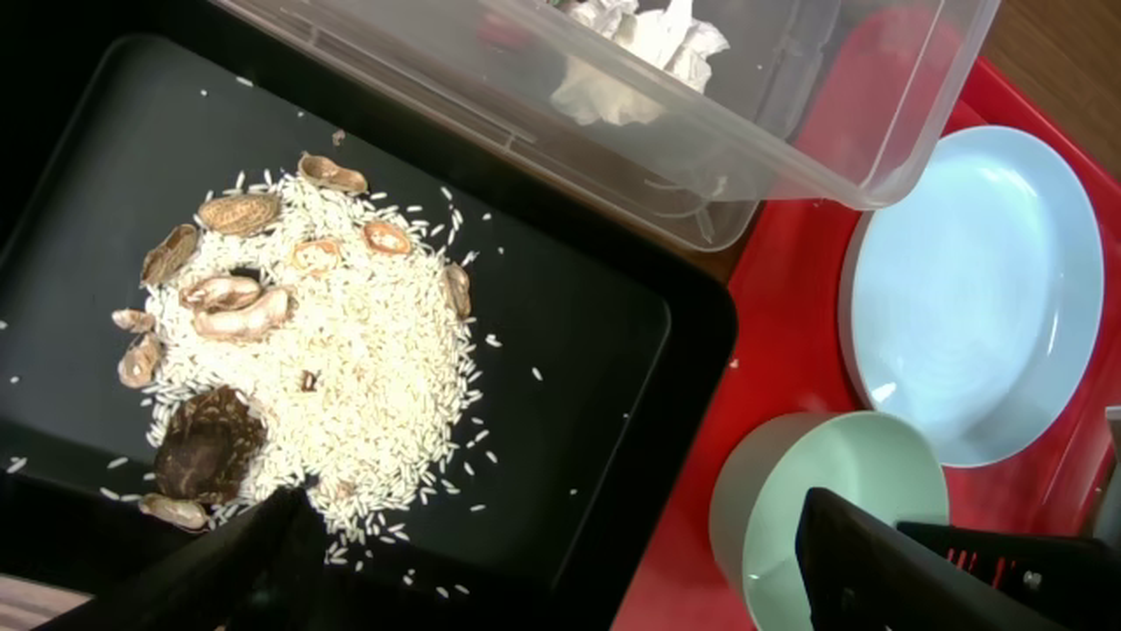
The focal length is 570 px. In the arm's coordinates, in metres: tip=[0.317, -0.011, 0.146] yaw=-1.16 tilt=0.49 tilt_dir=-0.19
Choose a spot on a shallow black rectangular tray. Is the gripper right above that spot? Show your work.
Shallow black rectangular tray: pixel (605, 314)
Going straight down, the gripper lands at: (454, 376)
Error right in the picture ≈ 0.068 m
Error up in the picture ≈ 0.026 m
Picture right, in the arm's axes = (cos(yaw), sin(yaw)) = (cos(-1.16), sin(-1.16)) = (0.399, -0.917)
Picture up, in the arm's axes = (-sin(yaw), cos(yaw)) = (0.917, 0.399)
Move = error right · picture right + error up · picture up = 0.068 · (0.399, -0.917) + 0.026 · (0.917, 0.399) = (0.051, -0.052) m
Goal = tip + move = (0.317, -0.011) + (0.051, -0.052) = (0.368, -0.063) m
Distance to move = √(0.051² + (-0.052)²) = 0.073 m
Lined up (within 0.02 m)? 0.073 ≥ 0.02, so no
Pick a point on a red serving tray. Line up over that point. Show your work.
Red serving tray: pixel (1029, 493)
Going straight down, the gripper lands at: (454, 376)
Error right in the picture ≈ 0.359 m
Error up in the picture ≈ -0.090 m
Picture right, in the arm's axes = (cos(yaw), sin(yaw)) = (cos(-1.16), sin(-1.16)) = (0.399, -0.917)
Picture up, in the arm's axes = (-sin(yaw), cos(yaw)) = (0.917, 0.399)
Move = error right · picture right + error up · picture up = 0.359 · (0.399, -0.917) + (-0.090) · (0.917, 0.399) = (0.061, -0.365) m
Goal = tip + move = (0.317, -0.011) + (0.061, -0.365) = (0.378, -0.376) m
Distance to move = √(0.061² + (-0.365)²) = 0.370 m
Lined up before the move (within 0.02 m)? 0.370 ≥ 0.02, so no
